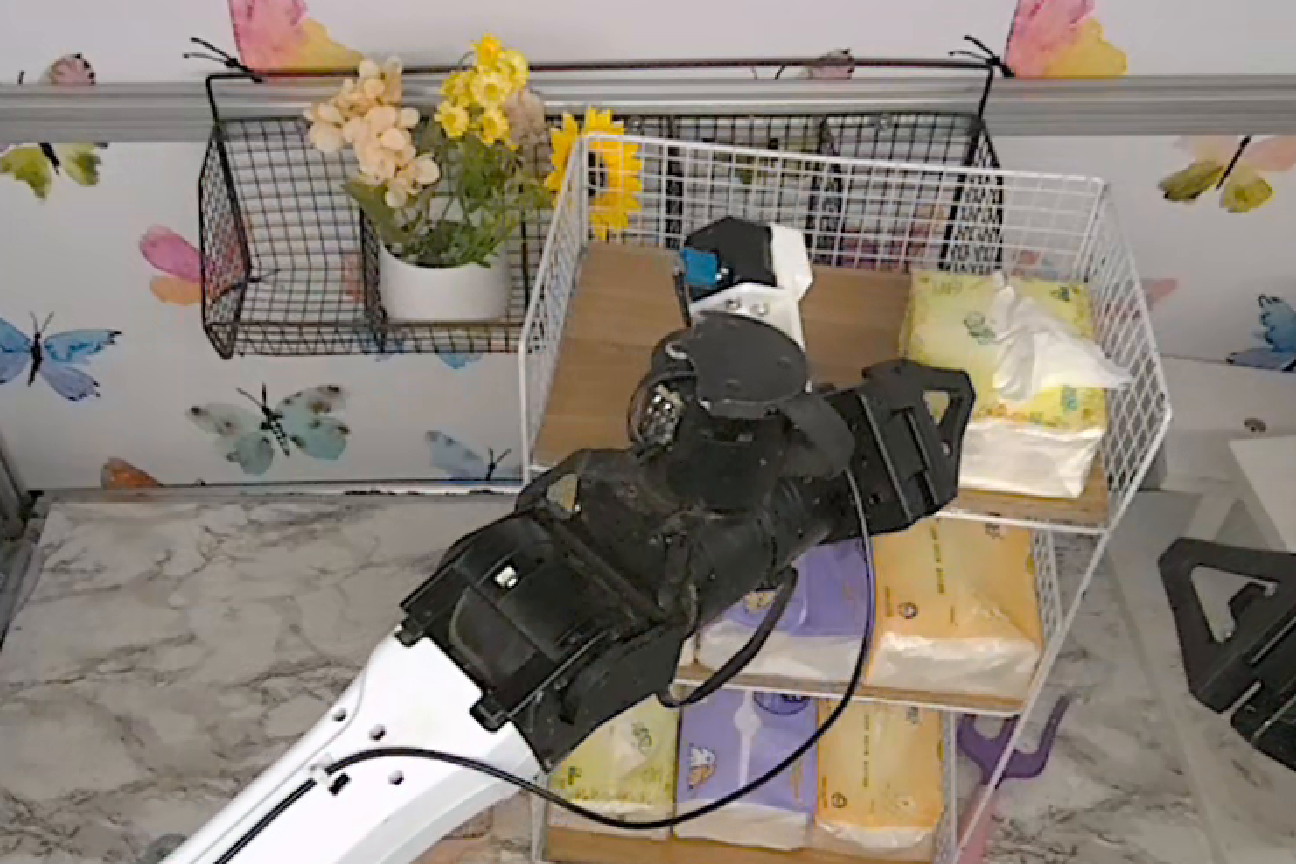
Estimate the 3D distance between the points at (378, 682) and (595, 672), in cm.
7.8
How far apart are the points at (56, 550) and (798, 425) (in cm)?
91.5
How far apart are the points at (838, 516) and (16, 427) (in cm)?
90.1
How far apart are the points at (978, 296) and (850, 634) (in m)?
0.20
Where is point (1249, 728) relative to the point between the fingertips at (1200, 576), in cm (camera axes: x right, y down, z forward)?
-2.6, 5.7, -9.0
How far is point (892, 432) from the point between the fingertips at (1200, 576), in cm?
14.3
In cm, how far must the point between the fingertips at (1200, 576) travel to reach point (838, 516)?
15.3
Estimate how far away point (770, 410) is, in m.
0.45
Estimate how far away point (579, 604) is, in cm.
47.2
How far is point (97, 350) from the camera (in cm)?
114.3
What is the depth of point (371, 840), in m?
0.46
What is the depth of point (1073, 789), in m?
1.04
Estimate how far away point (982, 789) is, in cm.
102.2
